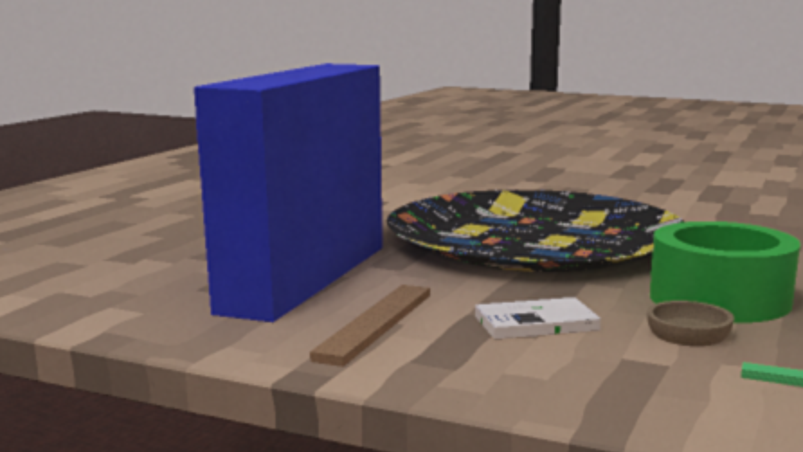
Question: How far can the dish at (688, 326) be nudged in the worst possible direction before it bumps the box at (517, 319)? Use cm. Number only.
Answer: 3

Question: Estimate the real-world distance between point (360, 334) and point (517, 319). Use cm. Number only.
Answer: 11

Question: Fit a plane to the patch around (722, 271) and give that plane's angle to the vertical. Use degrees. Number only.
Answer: 0

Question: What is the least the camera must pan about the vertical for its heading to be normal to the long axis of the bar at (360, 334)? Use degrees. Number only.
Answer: 67

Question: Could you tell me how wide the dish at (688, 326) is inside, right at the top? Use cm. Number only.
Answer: 5

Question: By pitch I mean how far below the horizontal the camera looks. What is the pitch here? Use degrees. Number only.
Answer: 14

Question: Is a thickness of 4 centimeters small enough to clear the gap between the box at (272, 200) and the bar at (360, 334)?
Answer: yes

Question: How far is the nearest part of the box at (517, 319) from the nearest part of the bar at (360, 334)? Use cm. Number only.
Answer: 5

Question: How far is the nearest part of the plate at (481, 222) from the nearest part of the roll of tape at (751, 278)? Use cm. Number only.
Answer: 2

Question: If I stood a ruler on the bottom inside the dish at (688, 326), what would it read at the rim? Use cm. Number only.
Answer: 1

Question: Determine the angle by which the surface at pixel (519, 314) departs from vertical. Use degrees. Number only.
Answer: 90

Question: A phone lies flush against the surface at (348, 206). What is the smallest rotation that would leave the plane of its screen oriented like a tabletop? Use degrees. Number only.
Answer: 90

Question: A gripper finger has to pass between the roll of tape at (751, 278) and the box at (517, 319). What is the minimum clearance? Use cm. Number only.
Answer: 6

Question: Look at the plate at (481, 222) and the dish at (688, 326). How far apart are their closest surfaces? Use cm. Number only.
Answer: 9

